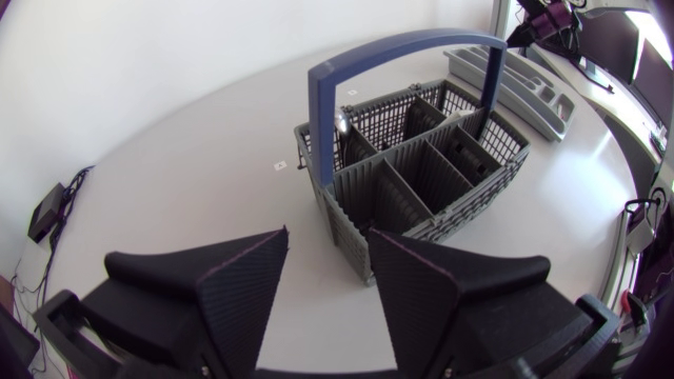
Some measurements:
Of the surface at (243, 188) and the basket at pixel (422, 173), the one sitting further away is the surface at (243, 188).
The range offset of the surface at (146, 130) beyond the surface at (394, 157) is 12 in.
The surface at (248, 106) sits 20 in from the camera.
